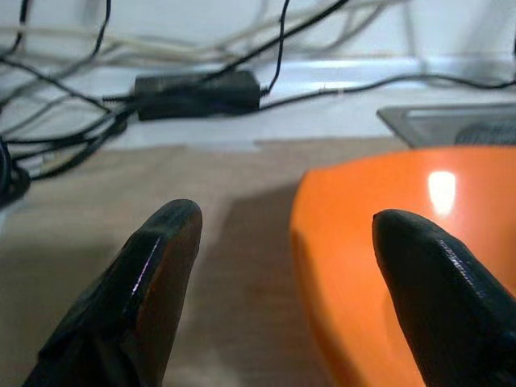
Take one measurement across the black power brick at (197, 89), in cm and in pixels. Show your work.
Real size ~ 4.8 cm
Opposite edges: (196, 74), (199, 116)
Apparent size = sqrt((199 - 196)**2 + (116 - 74)**2) = 42 px
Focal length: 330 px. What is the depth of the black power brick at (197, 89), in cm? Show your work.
Distance from the camera = focal length * real size / apparent size = 330 * 4.8 / 42 = 37.7 cm
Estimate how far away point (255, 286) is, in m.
0.183
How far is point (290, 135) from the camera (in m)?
0.333
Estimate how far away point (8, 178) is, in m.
0.228
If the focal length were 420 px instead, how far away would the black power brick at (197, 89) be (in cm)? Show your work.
Distance from the camera = focal length * real size / apparent size = 420 * 4.8 / 42 = 48.0 cm
